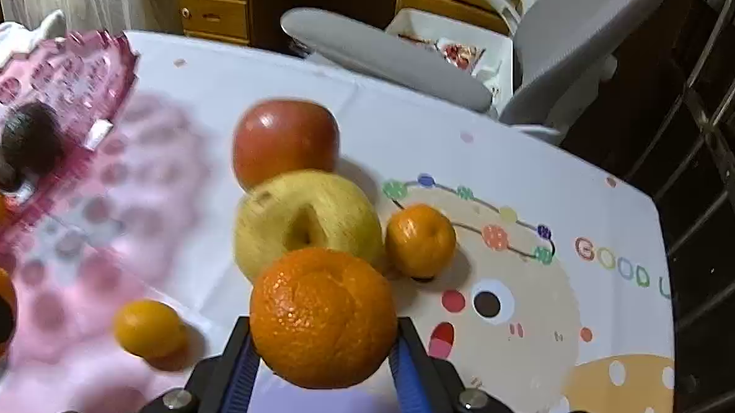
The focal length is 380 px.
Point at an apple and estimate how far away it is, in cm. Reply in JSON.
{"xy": [279, 135], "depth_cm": 20.5}
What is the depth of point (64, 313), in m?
0.191
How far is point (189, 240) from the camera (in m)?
0.227
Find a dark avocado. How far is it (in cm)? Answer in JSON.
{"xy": [31, 137], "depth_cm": 22.0}
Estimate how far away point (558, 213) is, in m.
0.255
